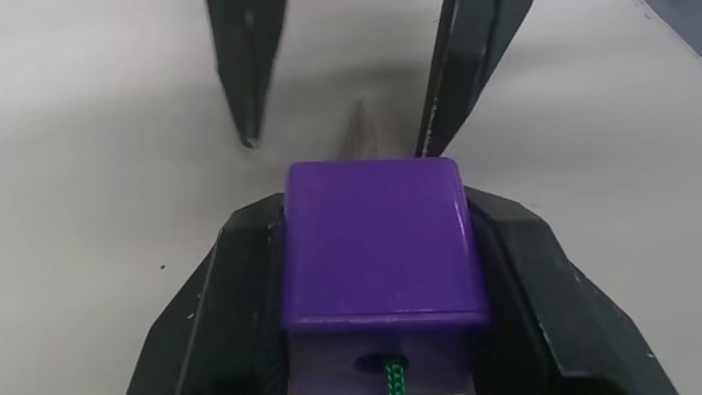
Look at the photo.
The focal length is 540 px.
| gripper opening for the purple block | 27mm. |
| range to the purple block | 73mm. |
